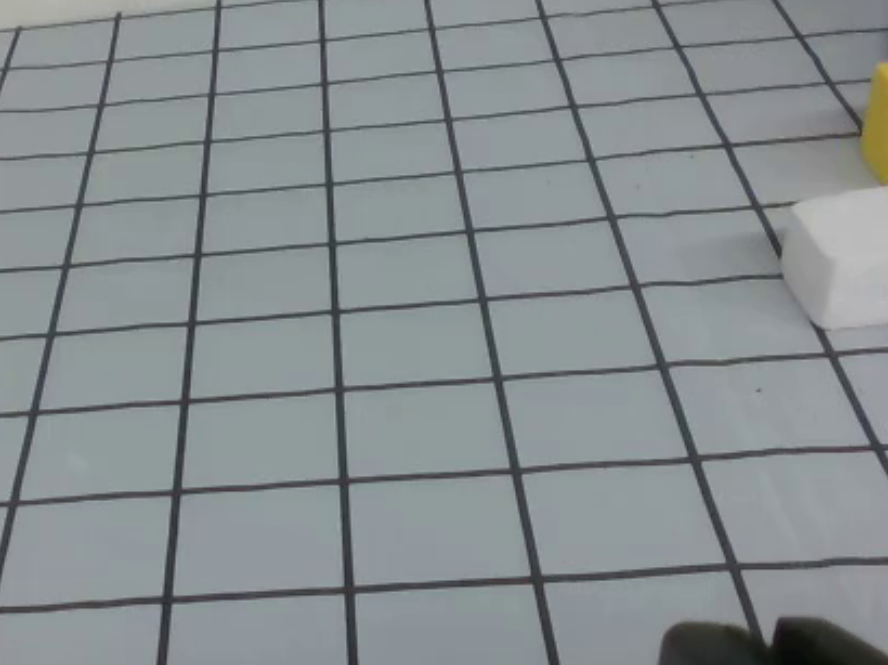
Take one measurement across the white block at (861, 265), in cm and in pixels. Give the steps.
Actual span ~ 4.4 cm
Edge pixels: (852, 191), (870, 326)
Apparent span = sqrt((870 - 852)**2 + (326 - 191)**2) = 136 px
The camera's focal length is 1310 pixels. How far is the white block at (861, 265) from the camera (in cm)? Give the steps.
Distance = focal length * actual span / apparent span = 1310 * 4.4 / 136 = 42.4 cm
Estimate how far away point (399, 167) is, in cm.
48.3
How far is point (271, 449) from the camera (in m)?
0.384
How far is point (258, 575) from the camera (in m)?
0.349
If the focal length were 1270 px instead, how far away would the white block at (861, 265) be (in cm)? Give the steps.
Distance = focal length * actual span / apparent span = 1270 * 4.4 / 136 = 41.1 cm
